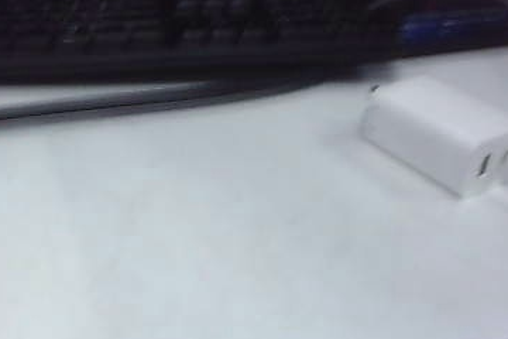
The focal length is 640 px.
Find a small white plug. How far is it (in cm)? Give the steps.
Position in the image: (431, 140)
Endpoints: (371, 96), (503, 165)
Apparent span = sqrt((503 - 371)^2 + (165 - 96)^2) = 149 px
Real span: about 7.3 cm
Distance = focal length * real span / apparent span = 640 * 7.3 / 149 = 31.4 cm
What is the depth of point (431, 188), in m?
0.31
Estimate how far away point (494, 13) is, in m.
0.50
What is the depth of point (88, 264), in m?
0.25
